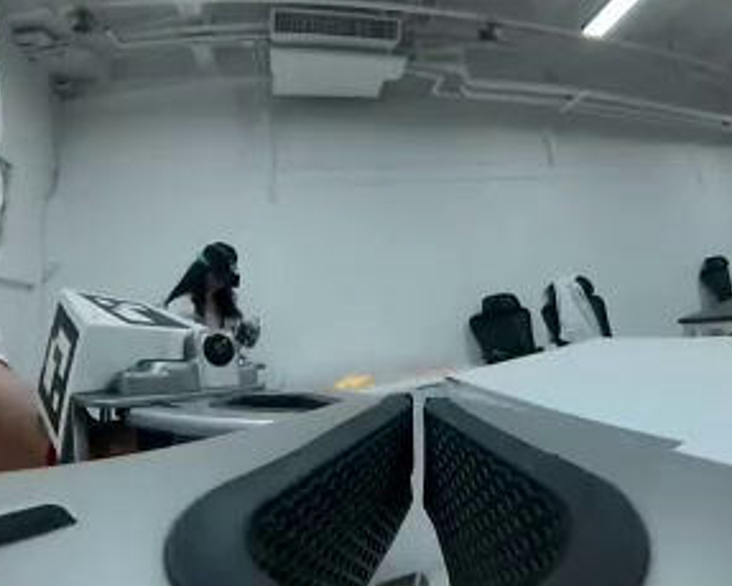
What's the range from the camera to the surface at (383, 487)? 0.11 meters.
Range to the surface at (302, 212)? 2.82 meters.
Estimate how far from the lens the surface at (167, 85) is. 2.72 meters.
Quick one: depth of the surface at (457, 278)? 2.94 meters.
